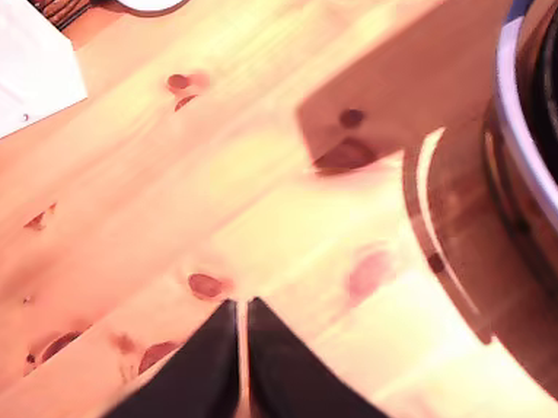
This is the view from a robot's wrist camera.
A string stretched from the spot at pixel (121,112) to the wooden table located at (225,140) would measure 74 mm.
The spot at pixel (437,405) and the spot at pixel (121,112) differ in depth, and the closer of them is the spot at pixel (437,405).
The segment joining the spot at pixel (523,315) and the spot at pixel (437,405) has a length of 67 mm.
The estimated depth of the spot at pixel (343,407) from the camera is 91 mm.
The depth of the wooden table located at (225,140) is 416 mm.
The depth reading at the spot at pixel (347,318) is 385 mm.
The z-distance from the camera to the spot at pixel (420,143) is 403 mm.
